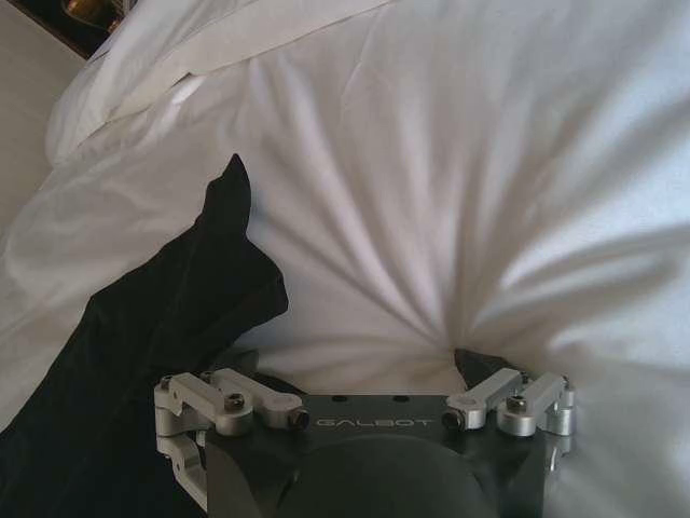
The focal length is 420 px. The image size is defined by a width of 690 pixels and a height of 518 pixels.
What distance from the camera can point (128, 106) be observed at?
2.401 ft

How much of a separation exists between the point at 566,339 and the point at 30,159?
3575 millimetres

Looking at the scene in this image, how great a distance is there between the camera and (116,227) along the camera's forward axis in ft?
1.511

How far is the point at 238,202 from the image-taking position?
0.950ft

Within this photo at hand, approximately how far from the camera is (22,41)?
2.785m

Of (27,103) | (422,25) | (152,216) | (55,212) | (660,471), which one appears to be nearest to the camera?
(660,471)

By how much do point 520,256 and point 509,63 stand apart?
10.7 centimetres

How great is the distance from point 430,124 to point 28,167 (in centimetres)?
347.2

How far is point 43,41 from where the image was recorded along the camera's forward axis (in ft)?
9.376

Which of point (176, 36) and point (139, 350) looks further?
point (176, 36)

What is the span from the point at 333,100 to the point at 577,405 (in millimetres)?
230

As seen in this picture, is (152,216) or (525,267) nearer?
(525,267)

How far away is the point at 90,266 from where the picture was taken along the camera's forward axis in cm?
46.1

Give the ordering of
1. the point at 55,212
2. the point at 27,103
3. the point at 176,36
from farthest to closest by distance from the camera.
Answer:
the point at 27,103 > the point at 55,212 > the point at 176,36

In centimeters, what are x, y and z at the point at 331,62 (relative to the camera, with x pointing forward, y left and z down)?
(31.4, 0.7, -14.9)

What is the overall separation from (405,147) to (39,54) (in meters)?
3.610

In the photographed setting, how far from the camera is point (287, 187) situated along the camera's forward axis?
275 millimetres

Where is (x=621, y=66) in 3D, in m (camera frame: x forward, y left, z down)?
(0.191, -0.128, -0.089)

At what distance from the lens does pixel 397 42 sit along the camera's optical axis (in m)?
0.272

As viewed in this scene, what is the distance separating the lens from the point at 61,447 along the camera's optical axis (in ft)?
1.026

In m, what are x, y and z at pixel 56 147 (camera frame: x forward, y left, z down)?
(1.222, 0.829, -0.336)

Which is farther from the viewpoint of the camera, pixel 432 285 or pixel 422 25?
pixel 422 25

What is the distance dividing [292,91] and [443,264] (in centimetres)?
20.5
